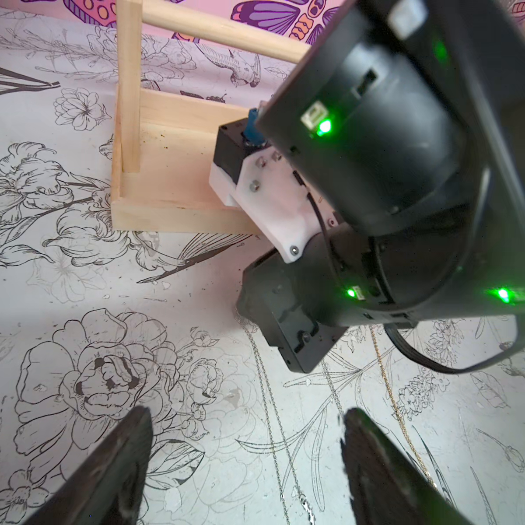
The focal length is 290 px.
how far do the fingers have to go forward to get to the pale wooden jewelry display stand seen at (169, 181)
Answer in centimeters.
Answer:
25.2 centimeters
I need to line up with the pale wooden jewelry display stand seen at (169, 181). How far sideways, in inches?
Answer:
Left: 3.3 inches
